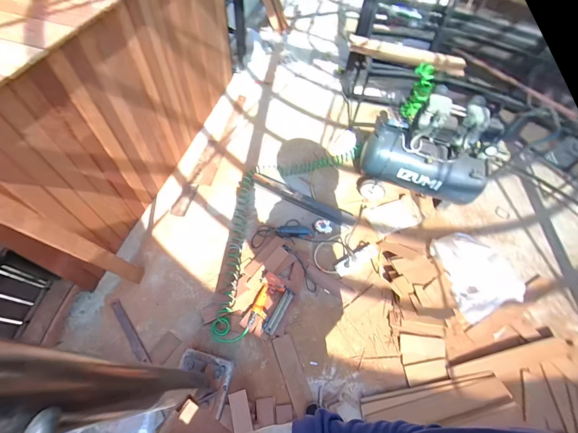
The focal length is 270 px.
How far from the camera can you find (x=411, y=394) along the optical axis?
115.1 cm

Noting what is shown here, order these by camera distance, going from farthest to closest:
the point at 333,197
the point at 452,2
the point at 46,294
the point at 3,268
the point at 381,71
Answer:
the point at 381,71
the point at 452,2
the point at 333,197
the point at 46,294
the point at 3,268

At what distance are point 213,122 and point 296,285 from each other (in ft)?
4.199

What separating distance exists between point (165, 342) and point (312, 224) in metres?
0.868

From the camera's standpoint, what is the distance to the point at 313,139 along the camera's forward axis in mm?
2037

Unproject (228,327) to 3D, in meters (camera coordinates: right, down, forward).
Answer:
(-0.264, 0.479, 1.178)

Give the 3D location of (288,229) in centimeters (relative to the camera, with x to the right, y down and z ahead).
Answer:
(-0.3, 7.1, 142.9)

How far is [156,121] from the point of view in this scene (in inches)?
54.82

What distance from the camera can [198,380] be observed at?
0.966 meters

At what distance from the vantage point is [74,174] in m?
0.999

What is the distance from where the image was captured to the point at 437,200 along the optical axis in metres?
1.651

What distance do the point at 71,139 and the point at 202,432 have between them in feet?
3.328

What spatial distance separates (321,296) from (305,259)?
0.701 feet

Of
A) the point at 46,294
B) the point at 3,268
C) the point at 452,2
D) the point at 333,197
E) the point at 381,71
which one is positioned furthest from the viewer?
the point at 381,71

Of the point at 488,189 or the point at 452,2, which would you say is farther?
the point at 452,2

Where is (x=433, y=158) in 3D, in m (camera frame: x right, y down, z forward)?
(0.763, -0.305, 1.437)

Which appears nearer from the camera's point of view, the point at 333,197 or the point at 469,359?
the point at 469,359

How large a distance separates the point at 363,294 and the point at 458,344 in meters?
0.467

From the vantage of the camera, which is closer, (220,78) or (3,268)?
(3,268)

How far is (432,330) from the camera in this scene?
1.242 metres

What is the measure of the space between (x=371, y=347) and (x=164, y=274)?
1.039 meters

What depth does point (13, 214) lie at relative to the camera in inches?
30.13

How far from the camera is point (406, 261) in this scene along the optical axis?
4.367 ft
